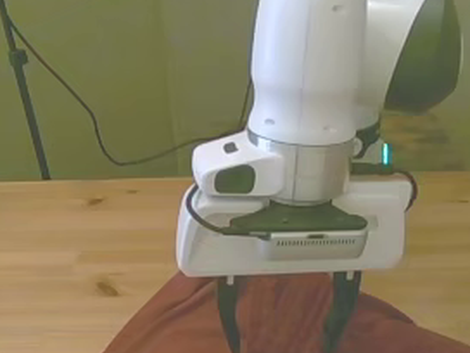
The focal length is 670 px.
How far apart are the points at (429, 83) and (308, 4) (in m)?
0.143
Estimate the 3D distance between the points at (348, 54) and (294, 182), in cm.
10.5
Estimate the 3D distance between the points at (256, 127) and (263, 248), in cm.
10.7
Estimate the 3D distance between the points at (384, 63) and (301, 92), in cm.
10.3
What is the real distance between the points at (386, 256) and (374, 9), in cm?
21.3
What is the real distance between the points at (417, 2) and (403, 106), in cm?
8.7
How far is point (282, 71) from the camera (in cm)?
49.6
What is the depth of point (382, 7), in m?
0.565
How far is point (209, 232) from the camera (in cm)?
56.1
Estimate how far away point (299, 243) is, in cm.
57.9
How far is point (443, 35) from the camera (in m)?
0.551
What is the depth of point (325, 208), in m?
0.569
